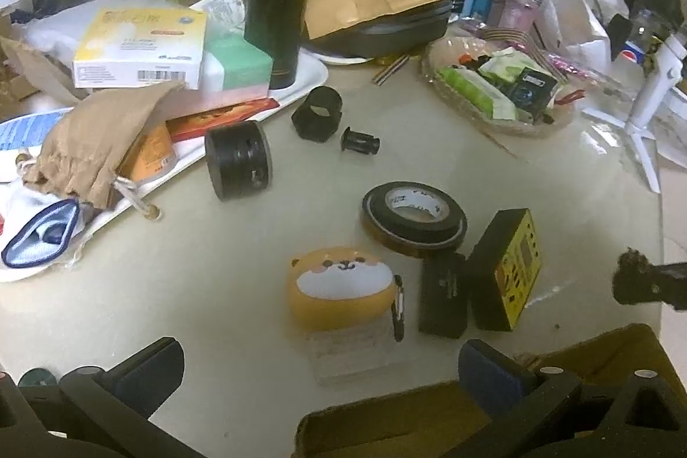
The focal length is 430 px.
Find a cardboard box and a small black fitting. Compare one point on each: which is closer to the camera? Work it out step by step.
Cardboard box: pixel (136, 45), depth ≈ 31.6 cm
Small black fitting: pixel (359, 143), depth ≈ 40.3 cm
Comparison: 31.6 < 40.3
Answer: cardboard box
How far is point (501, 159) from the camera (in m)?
0.447
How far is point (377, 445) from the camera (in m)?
0.229
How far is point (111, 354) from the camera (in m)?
0.250
